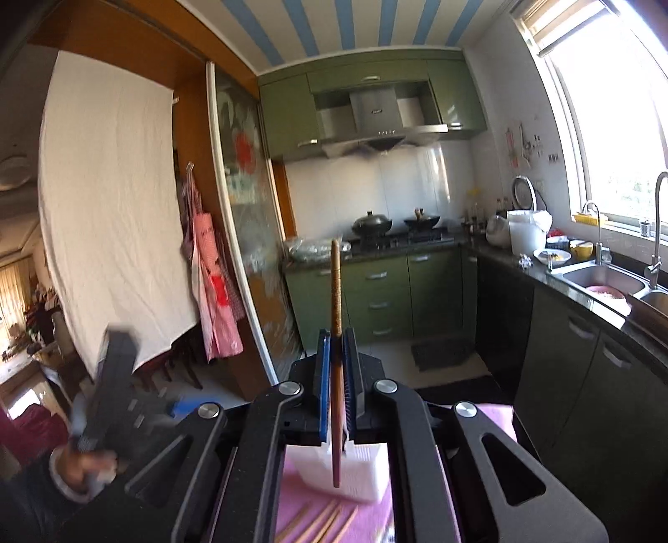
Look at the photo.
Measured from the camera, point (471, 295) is 5 feet away.
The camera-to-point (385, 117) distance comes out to 6 feet.
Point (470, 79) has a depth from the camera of 5 feet.
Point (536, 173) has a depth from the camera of 4 feet.
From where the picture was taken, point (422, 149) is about 7 feet away.
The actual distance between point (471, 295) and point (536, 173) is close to 3 feet.
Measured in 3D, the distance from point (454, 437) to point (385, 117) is 7 feet.
